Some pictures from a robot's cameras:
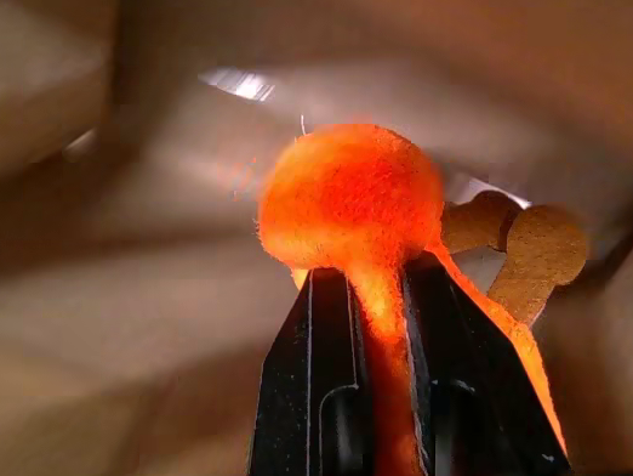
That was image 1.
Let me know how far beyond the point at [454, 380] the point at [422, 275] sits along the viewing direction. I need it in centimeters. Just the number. 2.0
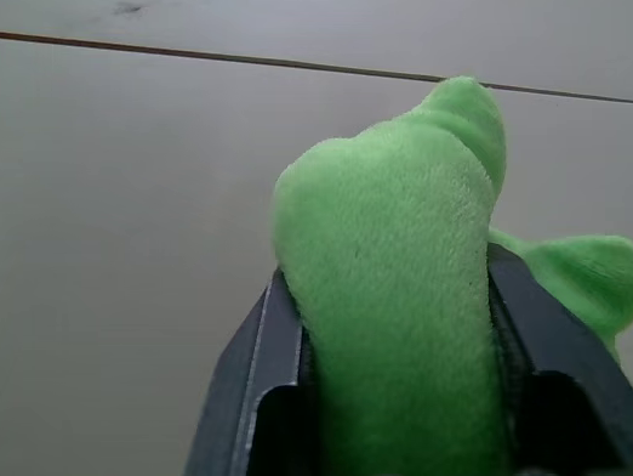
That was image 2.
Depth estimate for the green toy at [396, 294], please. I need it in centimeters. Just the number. 6.6
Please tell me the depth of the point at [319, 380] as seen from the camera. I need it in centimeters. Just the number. 6.6
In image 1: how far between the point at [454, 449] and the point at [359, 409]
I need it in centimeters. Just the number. 1.6
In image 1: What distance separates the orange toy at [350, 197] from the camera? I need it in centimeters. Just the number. 9.2
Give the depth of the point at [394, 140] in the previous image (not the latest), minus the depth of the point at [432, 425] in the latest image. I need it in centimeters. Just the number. 3.9
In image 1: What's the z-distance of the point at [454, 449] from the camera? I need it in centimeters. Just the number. 6.8
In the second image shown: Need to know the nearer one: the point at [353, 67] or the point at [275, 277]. point at [275, 277]
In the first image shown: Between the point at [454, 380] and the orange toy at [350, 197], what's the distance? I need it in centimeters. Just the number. 4.0
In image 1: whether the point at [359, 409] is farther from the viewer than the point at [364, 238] No.
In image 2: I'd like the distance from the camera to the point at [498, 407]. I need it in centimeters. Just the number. 6.3
